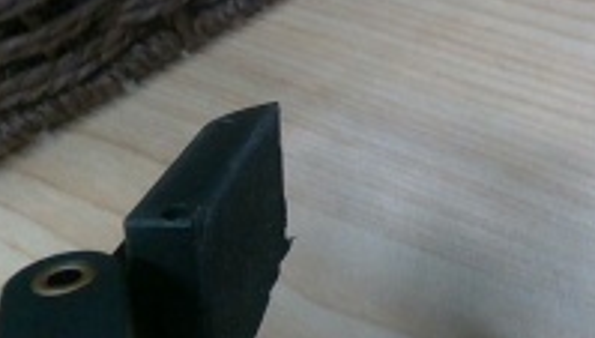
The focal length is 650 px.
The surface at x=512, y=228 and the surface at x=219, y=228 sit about 3.6 inches from each other.
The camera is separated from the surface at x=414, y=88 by 6.5 inches.
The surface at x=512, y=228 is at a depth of 5.7 inches.
